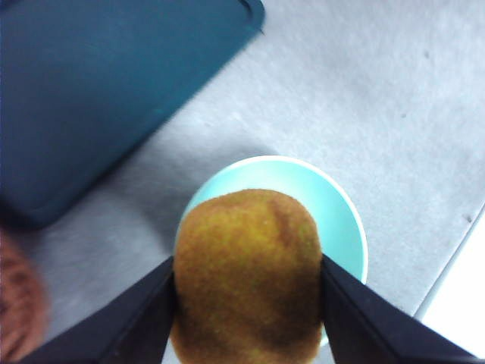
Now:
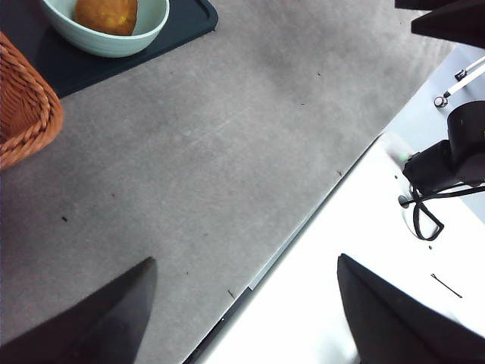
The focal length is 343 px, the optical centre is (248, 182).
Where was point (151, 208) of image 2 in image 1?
hidden
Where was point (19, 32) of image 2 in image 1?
[6, 126]
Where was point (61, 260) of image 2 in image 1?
out of view
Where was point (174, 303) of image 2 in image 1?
out of view
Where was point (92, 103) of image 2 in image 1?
[111, 204]
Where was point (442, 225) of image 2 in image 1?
out of view
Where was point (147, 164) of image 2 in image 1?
hidden
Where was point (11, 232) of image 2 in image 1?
out of view
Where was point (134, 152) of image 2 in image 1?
hidden
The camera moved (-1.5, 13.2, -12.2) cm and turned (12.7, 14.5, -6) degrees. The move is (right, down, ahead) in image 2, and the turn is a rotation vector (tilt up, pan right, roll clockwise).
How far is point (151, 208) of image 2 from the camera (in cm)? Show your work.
In image 1: hidden, so can't triangulate
Depth by eye: about 32.0 cm
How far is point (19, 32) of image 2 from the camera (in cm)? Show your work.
In image 1: (6, 126)
Lens distortion: small
With the camera's turn undone = (6, 126) rotated by (-12.7, -14.5, 6) degrees = (-142, 162)
Disparity in x = -142 - 19 = -161 px
Pixels from centre = -142 - 248 = -390 px
Depth = (focal length * move right - pixels from centre * move ahead) / disparity = (343 * (-1.5) - (-390) * (-12.2)) / (-161) = (-514.5 - 4758) / (-161) = -5272.5 / (-161) = 32.7 cm
